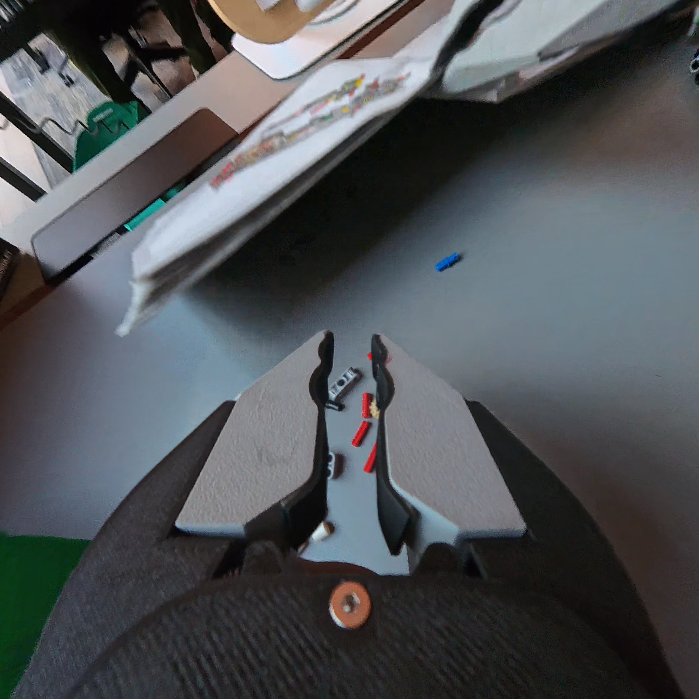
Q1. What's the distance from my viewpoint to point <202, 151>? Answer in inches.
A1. 15.0 inches

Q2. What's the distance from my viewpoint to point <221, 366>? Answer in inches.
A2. 9.9 inches

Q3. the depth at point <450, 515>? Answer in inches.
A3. 2.5 inches

